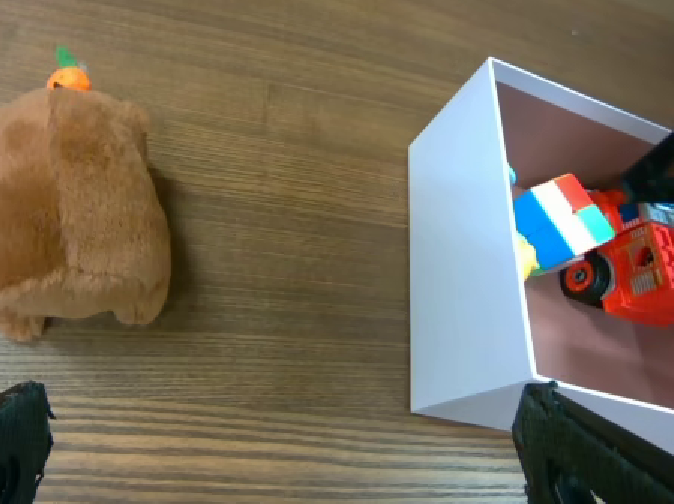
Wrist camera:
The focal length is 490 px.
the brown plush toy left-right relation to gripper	Left
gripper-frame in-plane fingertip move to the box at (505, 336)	Right 9.5 cm and down 5.8 cm
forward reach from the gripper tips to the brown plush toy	8.3 cm
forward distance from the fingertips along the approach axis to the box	9.7 cm
